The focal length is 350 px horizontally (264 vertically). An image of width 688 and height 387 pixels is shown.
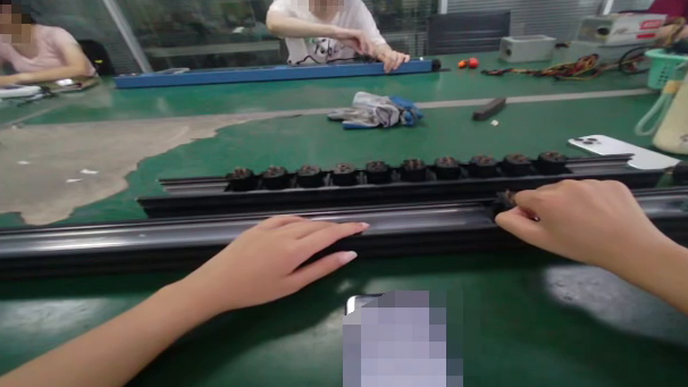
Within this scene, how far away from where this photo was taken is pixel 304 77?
127.5 cm

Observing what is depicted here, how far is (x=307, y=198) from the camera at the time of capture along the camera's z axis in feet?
1.420

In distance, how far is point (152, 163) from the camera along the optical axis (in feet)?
2.140

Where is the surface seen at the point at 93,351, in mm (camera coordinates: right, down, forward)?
(-152, 129, 226)

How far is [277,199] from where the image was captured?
43.9 cm

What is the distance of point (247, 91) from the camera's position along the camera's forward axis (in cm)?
138.3

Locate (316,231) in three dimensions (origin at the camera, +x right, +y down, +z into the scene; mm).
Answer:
(-22, 43, 304)

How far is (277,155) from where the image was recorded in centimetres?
64.1

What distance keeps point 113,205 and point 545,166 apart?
0.588 meters

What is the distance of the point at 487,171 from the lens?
0.422 m

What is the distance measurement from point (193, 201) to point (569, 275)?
424mm

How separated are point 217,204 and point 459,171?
0.990 feet

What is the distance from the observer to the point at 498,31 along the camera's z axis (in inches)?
78.04

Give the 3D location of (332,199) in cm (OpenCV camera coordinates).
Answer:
(-1.2, 1.0, 43.4)

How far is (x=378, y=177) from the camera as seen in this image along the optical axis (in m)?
0.441
